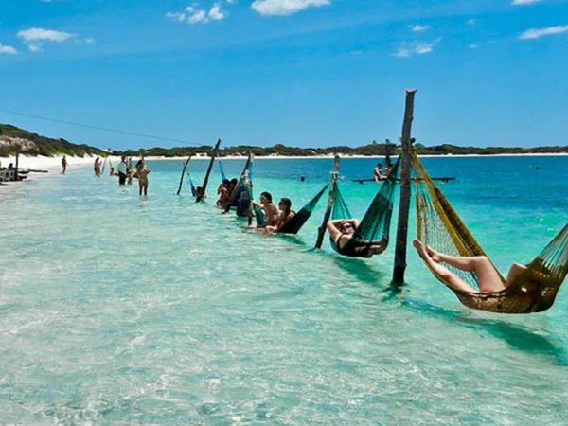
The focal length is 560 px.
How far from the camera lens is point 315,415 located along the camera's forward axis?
3625mm

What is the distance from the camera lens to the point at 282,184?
3866cm

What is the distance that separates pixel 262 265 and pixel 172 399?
14.9 feet

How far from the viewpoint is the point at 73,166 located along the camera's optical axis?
56281 mm

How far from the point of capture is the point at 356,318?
5672mm

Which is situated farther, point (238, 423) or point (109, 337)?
point (109, 337)

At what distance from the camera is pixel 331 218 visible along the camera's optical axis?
9.75 metres

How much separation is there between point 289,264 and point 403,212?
2.35 metres

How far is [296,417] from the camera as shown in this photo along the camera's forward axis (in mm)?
3605

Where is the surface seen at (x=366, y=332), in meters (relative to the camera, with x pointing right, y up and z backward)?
(0.77, -1.12, -5.23)

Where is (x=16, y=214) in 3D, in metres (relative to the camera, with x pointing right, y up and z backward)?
(-6.81, -0.04, -14.29)

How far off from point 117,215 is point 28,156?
44.0 meters

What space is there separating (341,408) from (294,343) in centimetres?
125

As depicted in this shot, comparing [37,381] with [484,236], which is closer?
[37,381]

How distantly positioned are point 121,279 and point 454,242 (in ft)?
13.5

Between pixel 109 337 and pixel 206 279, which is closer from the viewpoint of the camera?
pixel 109 337

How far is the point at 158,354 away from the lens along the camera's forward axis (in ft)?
15.1

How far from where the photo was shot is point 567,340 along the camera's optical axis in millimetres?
5184

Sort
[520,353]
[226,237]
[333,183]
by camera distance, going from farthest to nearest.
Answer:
1. [226,237]
2. [333,183]
3. [520,353]

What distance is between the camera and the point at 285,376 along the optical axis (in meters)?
4.21

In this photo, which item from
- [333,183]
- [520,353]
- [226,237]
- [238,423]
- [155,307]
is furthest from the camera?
[226,237]

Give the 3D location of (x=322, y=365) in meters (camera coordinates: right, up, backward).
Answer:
(0.30, -1.20, -4.41)

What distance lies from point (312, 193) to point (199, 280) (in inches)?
881
